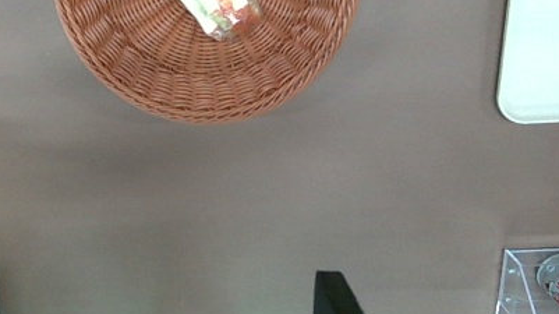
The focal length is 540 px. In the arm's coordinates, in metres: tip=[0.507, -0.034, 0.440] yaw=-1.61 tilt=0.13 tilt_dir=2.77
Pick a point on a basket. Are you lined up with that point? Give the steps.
Basket: at (117, 31)
Spot straight below the gripper: (203, 40)
Gap right in the image ≈ -0.089 m
Gap up in the image ≈ 0.010 m
Image right, in the arm's axes = (cos(yaw), sin(yaw)) = (cos(-1.61), sin(-1.61)) = (-0.039, -0.999)
Image up, in the arm's axes = (-sin(yaw), cos(yaw)) = (0.999, -0.039)
Move = gap right · image right + gap up · image up = -0.089 · (-0.039, -0.999) + 0.010 · (0.999, -0.039) = (0.013, 0.089) m
Target = tip + move = (0.507, -0.034) + (0.013, 0.089) = (0.520, 0.055) m
Distance to move = √(0.013² + 0.089²) = 0.090 m
Lined up (within 0.02 m)? 0.090 ≥ 0.02, so no
